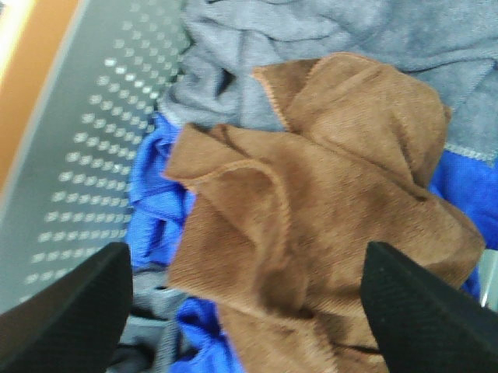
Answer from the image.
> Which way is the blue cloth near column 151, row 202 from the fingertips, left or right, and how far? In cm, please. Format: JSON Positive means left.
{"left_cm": 6.2}
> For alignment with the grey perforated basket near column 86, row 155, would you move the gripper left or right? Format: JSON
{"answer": "left"}
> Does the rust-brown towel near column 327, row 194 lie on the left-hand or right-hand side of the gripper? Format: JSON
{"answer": "right"}
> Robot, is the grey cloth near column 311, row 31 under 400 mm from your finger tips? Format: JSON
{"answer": true}
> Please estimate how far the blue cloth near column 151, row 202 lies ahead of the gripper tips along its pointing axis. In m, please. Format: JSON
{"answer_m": 0.130}
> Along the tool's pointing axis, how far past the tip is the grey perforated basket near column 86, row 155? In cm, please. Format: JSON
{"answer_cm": 9.0}
